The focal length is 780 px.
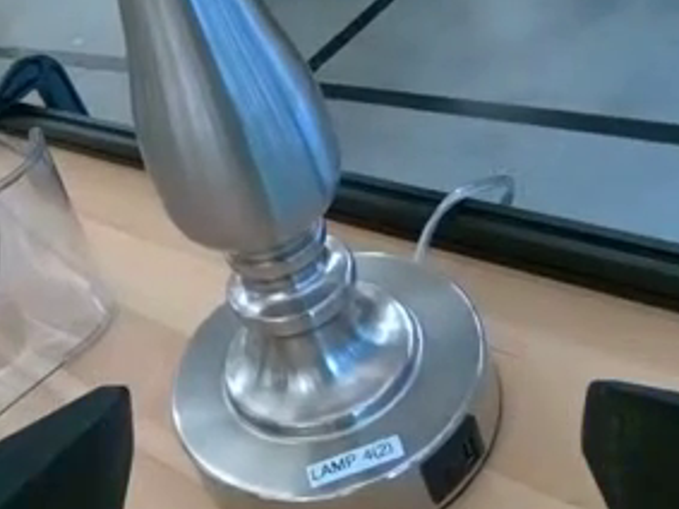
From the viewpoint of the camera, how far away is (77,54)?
2.908 meters

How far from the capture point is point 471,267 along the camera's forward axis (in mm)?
375

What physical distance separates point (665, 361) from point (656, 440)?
23.7 centimetres

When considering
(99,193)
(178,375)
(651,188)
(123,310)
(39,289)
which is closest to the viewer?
(178,375)

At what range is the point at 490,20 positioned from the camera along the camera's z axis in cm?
241.8

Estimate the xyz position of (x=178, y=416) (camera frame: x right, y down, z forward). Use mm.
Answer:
(-64, 64, 303)

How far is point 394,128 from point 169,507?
183.2cm

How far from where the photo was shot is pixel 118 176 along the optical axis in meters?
0.524

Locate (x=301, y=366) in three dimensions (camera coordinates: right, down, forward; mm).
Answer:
(-14, 40, 279)

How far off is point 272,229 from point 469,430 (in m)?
0.103

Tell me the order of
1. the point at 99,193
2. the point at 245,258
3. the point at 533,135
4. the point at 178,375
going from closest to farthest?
the point at 245,258, the point at 178,375, the point at 99,193, the point at 533,135

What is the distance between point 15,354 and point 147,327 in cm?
6.6

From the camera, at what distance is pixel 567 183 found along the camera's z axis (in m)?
1.746

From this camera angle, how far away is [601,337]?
1.069ft

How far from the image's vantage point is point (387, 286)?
1.060ft

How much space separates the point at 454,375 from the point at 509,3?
2380 millimetres

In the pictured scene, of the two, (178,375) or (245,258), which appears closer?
(245,258)

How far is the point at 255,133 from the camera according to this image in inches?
8.73

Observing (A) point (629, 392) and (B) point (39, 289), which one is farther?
(B) point (39, 289)

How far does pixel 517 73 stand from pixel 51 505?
2194 millimetres

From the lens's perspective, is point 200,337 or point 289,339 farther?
point 200,337

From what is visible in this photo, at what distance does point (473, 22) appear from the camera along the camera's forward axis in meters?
2.431

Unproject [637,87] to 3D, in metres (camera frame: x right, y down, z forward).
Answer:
(0.723, -0.405, 1.961)
